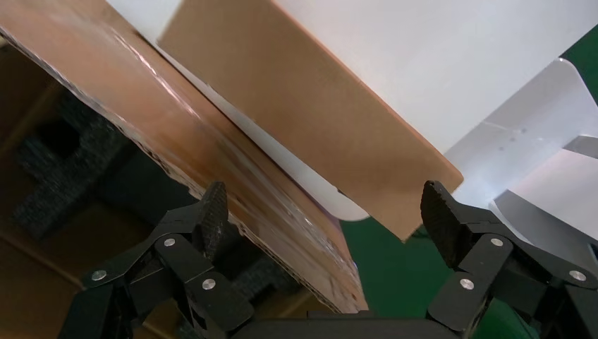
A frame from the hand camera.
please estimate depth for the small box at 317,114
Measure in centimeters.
The camera is 16.4 centimeters from the small box at 317,114.
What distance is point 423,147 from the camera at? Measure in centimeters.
Roughly 17.4 centimeters from the viewpoint.
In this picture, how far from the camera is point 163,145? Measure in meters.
0.220 meters.
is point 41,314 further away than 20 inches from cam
No.
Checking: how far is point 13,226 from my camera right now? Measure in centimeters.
Estimated at 37.3 centimeters.
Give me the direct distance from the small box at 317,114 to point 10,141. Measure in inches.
I get 14.5 inches.
